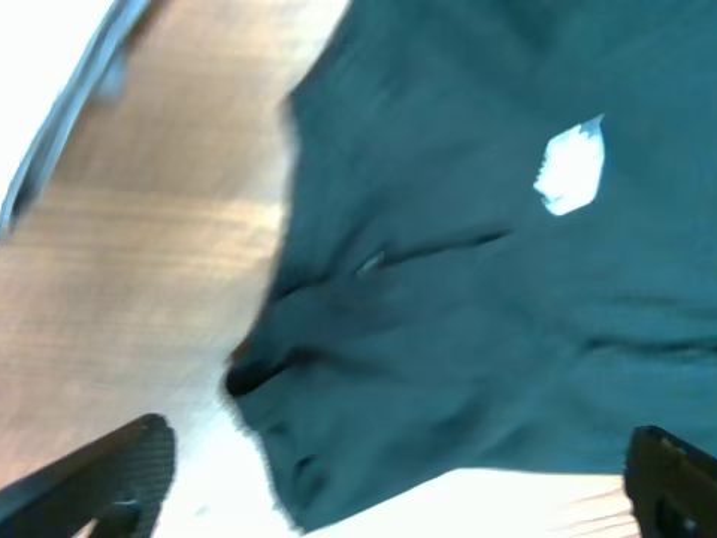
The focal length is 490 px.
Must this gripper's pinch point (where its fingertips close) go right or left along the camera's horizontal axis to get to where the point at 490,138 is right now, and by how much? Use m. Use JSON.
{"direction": "right", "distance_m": 0.057}

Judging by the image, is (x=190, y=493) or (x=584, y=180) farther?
(x=190, y=493)

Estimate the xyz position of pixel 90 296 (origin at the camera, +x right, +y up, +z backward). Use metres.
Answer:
(-0.124, -0.013, -0.236)

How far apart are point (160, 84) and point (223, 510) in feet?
0.718

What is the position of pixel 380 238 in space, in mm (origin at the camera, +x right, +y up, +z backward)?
(11, 15, -239)

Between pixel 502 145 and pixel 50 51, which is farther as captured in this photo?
pixel 502 145

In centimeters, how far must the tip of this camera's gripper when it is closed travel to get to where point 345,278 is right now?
15.2

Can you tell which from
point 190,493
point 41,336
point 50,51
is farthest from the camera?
point 190,493

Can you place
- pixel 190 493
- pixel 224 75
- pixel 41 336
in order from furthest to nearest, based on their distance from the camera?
pixel 190 493 > pixel 41 336 > pixel 224 75

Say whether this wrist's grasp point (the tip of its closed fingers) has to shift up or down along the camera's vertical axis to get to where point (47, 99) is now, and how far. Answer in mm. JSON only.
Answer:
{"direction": "up", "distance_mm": 83}

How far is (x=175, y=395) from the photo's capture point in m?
0.252

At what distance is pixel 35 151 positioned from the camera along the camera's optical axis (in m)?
0.155

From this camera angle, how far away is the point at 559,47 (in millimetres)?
222

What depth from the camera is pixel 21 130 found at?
14.8 cm

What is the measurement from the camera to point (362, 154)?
22.9 cm

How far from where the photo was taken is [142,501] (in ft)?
0.294

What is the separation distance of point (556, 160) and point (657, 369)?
0.474 feet

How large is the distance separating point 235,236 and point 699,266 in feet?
0.830

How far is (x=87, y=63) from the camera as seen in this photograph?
0.156 meters

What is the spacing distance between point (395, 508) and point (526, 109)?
0.762ft

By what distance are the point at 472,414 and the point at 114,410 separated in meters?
0.187

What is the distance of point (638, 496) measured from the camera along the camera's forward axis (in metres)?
0.087

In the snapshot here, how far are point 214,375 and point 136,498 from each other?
0.168 meters

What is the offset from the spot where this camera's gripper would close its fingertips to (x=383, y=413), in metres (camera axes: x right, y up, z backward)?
(0.006, -0.045, -0.170)

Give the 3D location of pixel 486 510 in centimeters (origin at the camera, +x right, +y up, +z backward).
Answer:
(7.8, -14.7, -28.9)

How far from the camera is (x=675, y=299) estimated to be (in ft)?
0.861

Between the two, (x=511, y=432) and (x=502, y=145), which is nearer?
(x=502, y=145)
